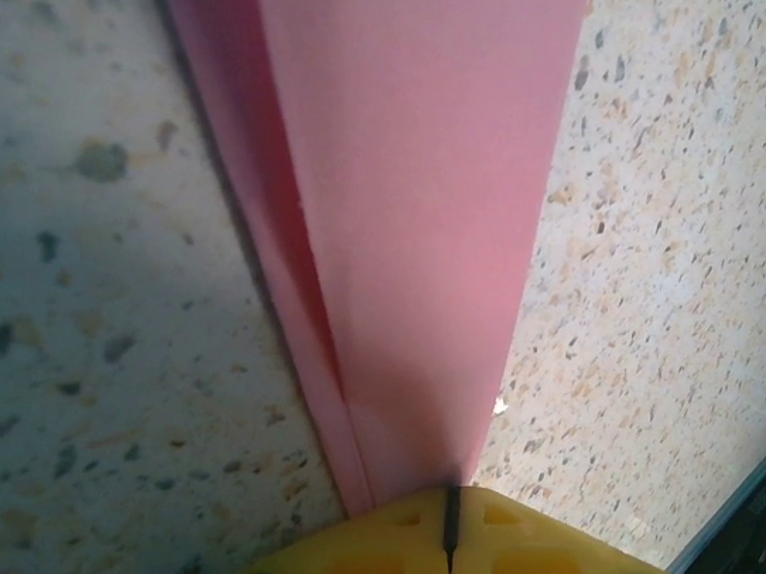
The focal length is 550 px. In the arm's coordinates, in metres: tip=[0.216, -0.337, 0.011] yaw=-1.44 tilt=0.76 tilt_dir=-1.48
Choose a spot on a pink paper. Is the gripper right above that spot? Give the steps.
Pink paper: pixel (409, 94)
Where the gripper would land: (439, 509)
Error right in the picture ≈ -0.004 m
Error up in the picture ≈ 0.067 m
Picture right, in the arm's axes = (cos(yaw), sin(yaw)) = (cos(-1.44), sin(-1.44)) = (0.130, -0.991)
Picture up, in the arm's axes = (-sin(yaw), cos(yaw)) = (0.991, 0.130)
Move = error right × picture right + error up × picture up = -0.004 × (0.130, -0.991) + 0.067 × (0.991, 0.130) = (0.066, 0.013) m
Target = tip + move = (0.216, -0.337) + (0.066, 0.013) = (0.282, -0.324) m
Length of the move = √(0.066² + 0.013²) = 0.067 m
Lined up (within 0.02 m)? 0.067 ≥ 0.02, so no
